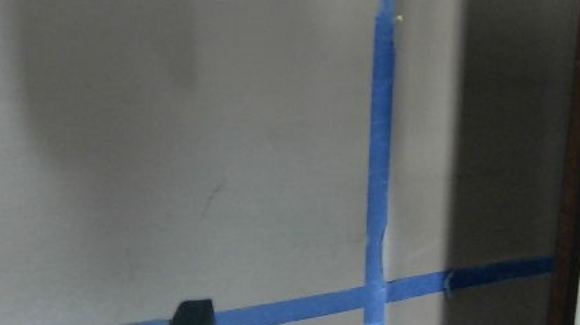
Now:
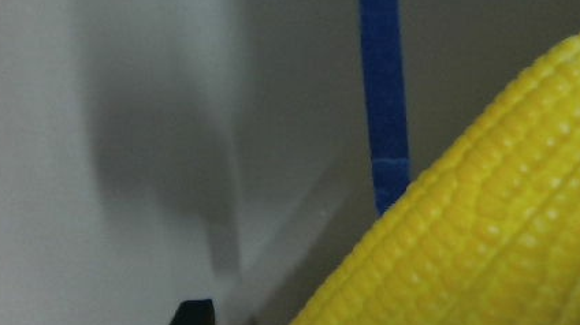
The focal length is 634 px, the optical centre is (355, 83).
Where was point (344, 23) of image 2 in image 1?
out of view
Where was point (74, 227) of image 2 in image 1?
out of view
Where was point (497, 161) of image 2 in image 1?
out of view
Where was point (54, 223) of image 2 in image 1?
out of view
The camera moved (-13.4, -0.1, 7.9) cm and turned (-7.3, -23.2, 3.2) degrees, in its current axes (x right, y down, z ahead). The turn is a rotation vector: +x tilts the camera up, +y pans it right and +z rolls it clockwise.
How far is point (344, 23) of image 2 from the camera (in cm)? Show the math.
Match in image 1: out of view, so can't triangulate
Depth ~ 15.8 cm
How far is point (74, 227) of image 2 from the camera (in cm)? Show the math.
Match in image 1: out of view, so can't triangulate
Depth ~ 17.1 cm
